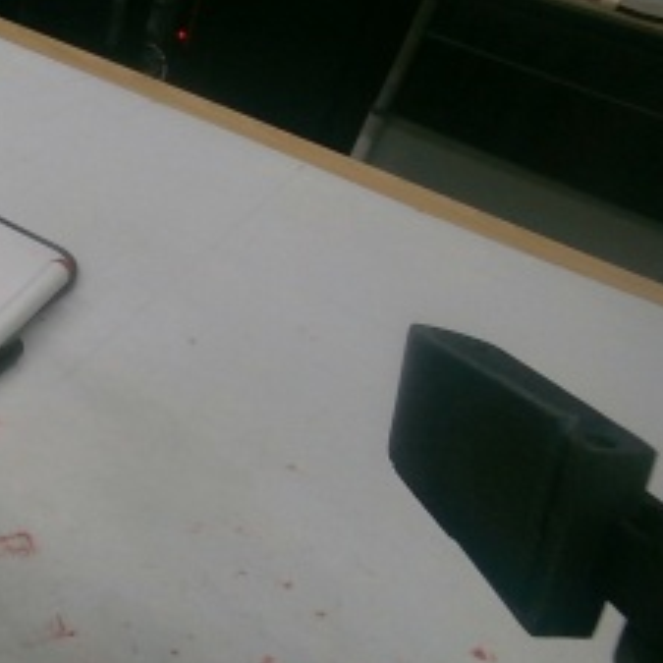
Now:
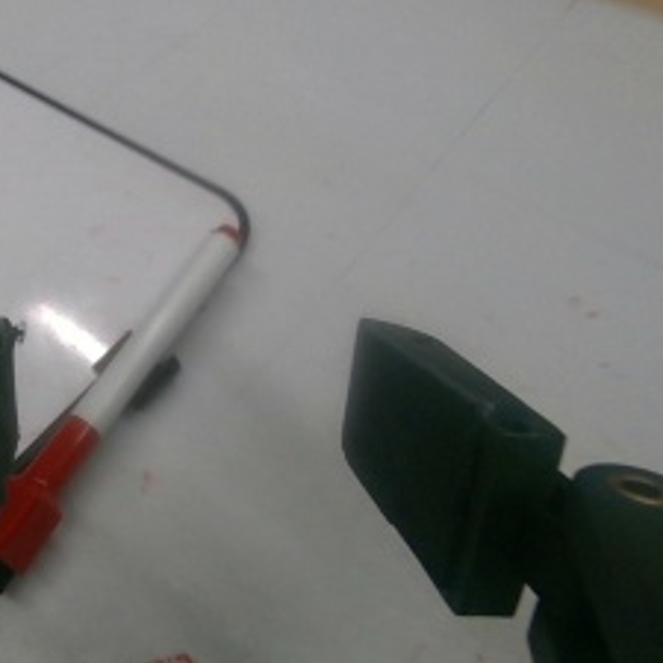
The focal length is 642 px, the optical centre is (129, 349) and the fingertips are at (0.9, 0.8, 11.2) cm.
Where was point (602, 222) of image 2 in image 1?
[326, 290]
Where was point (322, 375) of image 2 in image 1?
[131, 366]
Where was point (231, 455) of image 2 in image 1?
[61, 409]
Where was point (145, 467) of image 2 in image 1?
out of view
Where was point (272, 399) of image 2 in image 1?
[92, 376]
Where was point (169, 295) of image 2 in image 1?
[14, 303]
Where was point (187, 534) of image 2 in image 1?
[27, 457]
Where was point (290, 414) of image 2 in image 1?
[111, 389]
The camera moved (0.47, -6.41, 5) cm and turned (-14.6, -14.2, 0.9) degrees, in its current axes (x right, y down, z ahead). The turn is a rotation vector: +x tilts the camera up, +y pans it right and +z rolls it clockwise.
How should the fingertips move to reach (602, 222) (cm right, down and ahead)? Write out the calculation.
Same point in image 1: (326, 290)
Lens distortion: small
Corrected for the turn = (326, 290) rotated by (14.6, 14.2, -0.9) degrees = (537, 93)
Shift in y = 93 - 222 = -129 px
Pixels from centre = 93 - 349 = -256 px
Depth = (focal length × move down - pixels from centre × move ahead) / shift = (642 × (-6.41) - (-256) × 5) / (-129) = (-4115.22 - (-1280)) / (-129) = -2835.22 / (-129) = 22.0 cm
Right of the camera ≈ 16.4 cm
Down from the camera ≈ -4.4 cm
Offset = (right, down, depth) - fingertips = (16.4, -4.4, 22.0) - (0.9, 0.8, 11.2) = (15.5, -5.2, 10.8) cm
Would closing now pinch that exact spot? no
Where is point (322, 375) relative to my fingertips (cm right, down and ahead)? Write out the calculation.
Same point in image 1: (131, 366)
Lens distortion: small
Corrected for the turn = (131, 366) rotated by (14.6, 14.2, -0.9) degrees = (296, 195)
Shift in y = 195 - 375 = -180 px
Pixels from centre = 195 - 349 = -154 px
Depth = (focal length × move down - pixels from centre × move ahead) / shift = (642 × (-6.41) - (-154) × 5) / (-180) = (-4115.22 - (-770)) / (-180) = -3345.22 / (-180) = 18.6 cm
Right of the camera = (x - centre x) × depth / focal length = (322 - 129) × 18.6 / 642 = 5.6 cm
Down from the camera = (y - centre y) × depth / focal length = (375 - 349) × 18.6 / 642 = 0.8 cm
Offset = (right, down, depth) - fingertips = (5.6, 0.8, 18.6) - (0.9, 0.8, 11.2) = (4.7, 0.0, 7.4) cm
Would closing now pinch that exact spot? no
